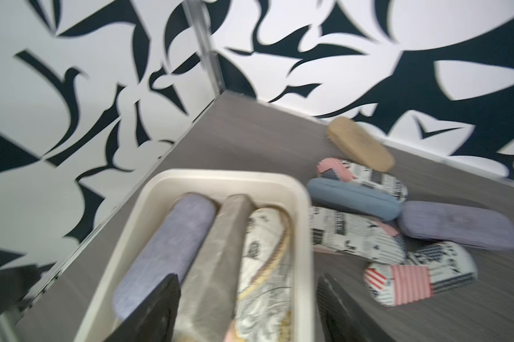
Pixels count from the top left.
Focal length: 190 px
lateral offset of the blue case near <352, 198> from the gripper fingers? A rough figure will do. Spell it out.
right by seven inches
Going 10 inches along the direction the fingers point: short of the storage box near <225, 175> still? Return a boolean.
false
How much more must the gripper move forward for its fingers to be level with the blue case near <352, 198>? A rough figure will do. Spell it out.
nine inches
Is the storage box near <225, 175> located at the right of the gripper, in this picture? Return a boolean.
false
